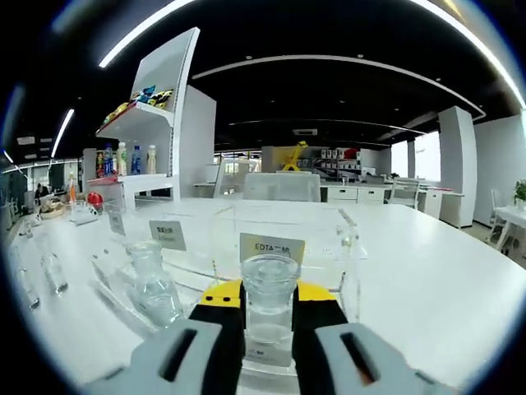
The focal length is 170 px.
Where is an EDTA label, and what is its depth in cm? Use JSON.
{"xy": [272, 247], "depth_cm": 12.5}
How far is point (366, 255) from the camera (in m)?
0.300
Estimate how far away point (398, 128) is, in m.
3.838
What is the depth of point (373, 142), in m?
4.721
